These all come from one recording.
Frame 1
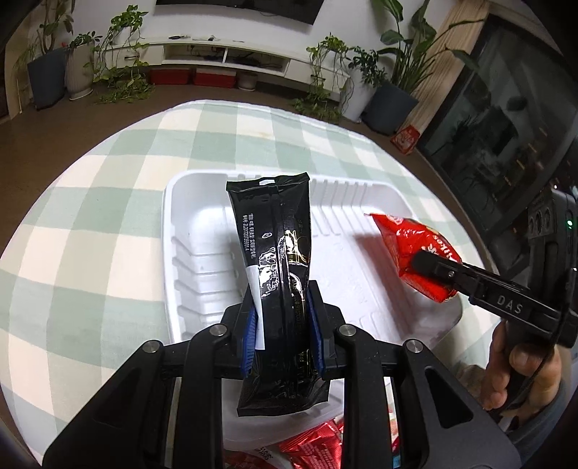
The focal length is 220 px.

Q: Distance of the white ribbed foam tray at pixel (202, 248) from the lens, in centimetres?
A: 17.2 cm
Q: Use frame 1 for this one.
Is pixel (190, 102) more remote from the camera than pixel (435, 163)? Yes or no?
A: no
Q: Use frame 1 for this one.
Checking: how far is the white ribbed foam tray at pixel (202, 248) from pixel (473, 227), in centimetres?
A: 270.4 cm
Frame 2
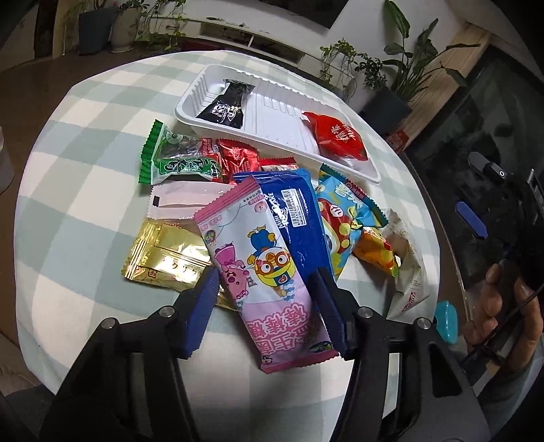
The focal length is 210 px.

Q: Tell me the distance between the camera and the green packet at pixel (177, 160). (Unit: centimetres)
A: 16.9 cm
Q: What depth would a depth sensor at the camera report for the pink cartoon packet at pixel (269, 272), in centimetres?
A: 12.2 cm
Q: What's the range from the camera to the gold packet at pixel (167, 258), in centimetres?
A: 13.1 cm
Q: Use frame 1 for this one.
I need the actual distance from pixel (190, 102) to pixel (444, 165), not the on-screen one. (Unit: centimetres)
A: 287.9 cm
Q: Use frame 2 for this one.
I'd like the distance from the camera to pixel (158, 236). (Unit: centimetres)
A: 13.8 cm
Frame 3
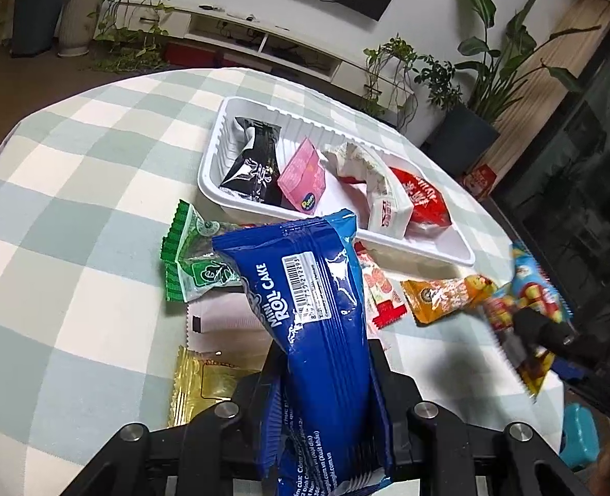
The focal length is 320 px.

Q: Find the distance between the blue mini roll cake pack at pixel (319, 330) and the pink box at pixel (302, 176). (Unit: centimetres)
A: 21.1 cm
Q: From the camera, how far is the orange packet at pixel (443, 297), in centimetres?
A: 26.2 cm
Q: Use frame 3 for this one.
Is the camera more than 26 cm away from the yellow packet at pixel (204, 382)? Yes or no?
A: no
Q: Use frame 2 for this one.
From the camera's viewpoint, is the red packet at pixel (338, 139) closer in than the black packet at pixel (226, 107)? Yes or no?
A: no
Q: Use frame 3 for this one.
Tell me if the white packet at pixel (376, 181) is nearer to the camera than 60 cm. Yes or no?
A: yes
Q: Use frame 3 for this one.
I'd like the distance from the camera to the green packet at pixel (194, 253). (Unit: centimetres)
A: 18.7 cm
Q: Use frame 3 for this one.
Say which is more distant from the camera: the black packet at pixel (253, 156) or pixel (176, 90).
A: pixel (176, 90)
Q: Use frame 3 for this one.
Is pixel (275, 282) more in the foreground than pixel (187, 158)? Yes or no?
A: yes
